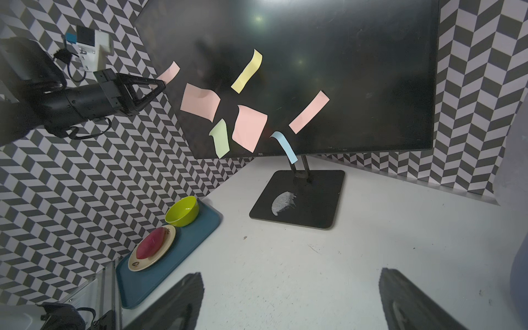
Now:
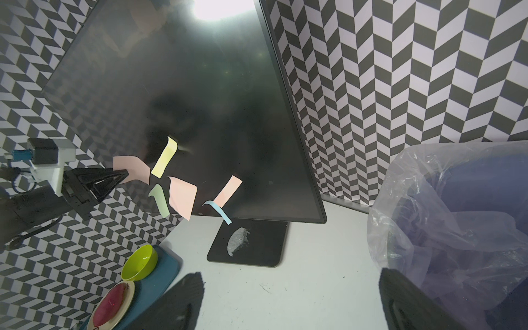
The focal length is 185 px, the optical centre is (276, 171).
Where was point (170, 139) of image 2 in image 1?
[256, 52]
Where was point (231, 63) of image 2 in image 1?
out of view
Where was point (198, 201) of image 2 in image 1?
[265, 133]
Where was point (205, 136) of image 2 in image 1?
[300, 41]
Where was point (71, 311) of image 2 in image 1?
[116, 244]
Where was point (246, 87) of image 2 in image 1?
out of view
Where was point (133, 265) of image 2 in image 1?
[175, 213]
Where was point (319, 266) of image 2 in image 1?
[381, 234]
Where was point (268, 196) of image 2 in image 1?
[358, 117]
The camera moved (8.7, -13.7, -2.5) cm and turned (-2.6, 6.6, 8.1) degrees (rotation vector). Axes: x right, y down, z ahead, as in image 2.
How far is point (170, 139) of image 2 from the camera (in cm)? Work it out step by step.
In image 1: (256, 52)
Lens distortion: small, but non-square pixels can throw off triangulation
Estimated depth ≈ 31.7 cm
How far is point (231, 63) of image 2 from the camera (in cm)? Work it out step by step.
In image 1: out of view, so can't triangulate
Estimated depth ≈ 20.2 cm
